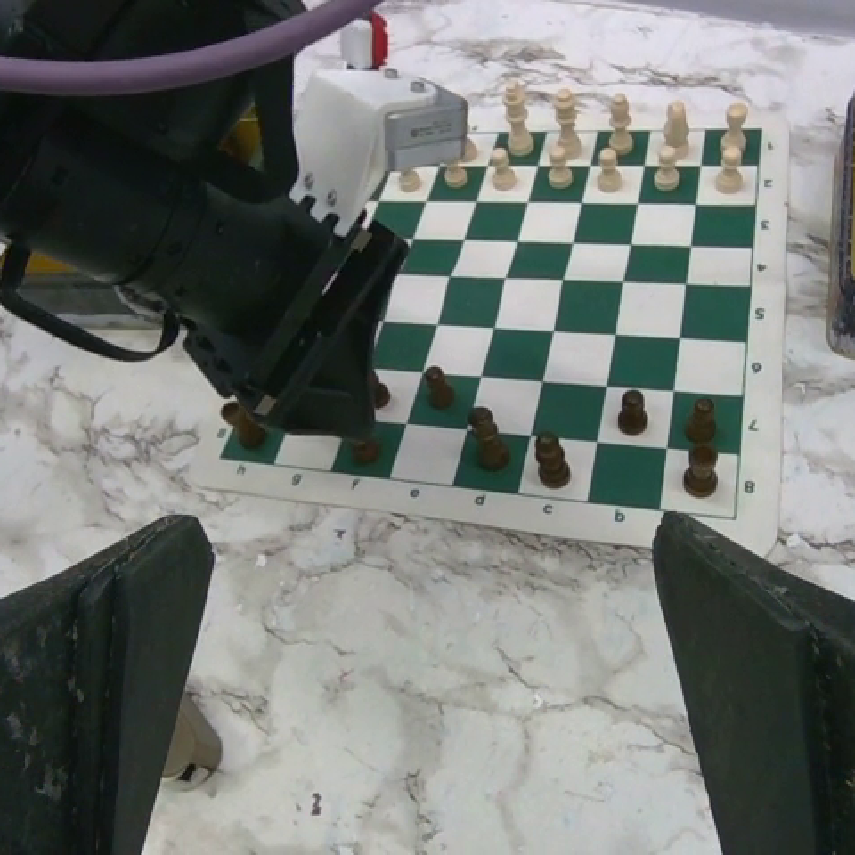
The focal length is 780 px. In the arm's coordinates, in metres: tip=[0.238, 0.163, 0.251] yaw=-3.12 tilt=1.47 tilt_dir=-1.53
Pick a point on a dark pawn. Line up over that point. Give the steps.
Dark pawn: pixel (631, 405)
Where the gripper would land: (549, 771)
Gap right in the picture ≈ 0.059 m
Gap up in the picture ≈ 0.172 m
Picture right, in the arm's axes = (cos(yaw), sin(yaw)) = (cos(-3.12), sin(-3.12)) = (-1.000, -0.022)
Picture up, in the arm's axes = (-sin(yaw), cos(yaw)) = (0.022, -1.000)
Move = gap right · picture right + gap up · picture up = 0.059 · (-1.000, -0.022) + 0.172 · (0.022, -1.000) = (-0.055, -0.173) m
Target = tip + move = (0.238, 0.163) + (-0.055, -0.173) = (0.183, -0.010) m
Length of the move = √((-0.055)² + (-0.173)²) = 0.182 m
Already lined up (within 0.02 m)? 0.182 ≥ 0.02, so no
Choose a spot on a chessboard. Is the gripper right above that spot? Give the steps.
Chessboard: pixel (590, 289)
Where the gripper would land: (549, 771)
Gap right in the picture ≈ 0.047 m
Gap up in the picture ≈ 0.274 m
Picture right, in the arm's axes = (cos(yaw), sin(yaw)) = (cos(-3.12), sin(-3.12)) = (-1.000, -0.022)
Picture up, in the arm's axes = (-sin(yaw), cos(yaw)) = (0.022, -1.000)
Move = gap right · picture right + gap up · picture up = 0.047 · (-1.000, -0.022) + 0.274 · (0.022, -1.000) = (-0.041, -0.275) m
Target = tip + move = (0.238, 0.163) + (-0.041, -0.275) = (0.197, -0.112) m
Length of the move = √((-0.041)² + (-0.275)²) = 0.278 m
Lined up (within 0.02 m)? 0.278 ≥ 0.02, so no
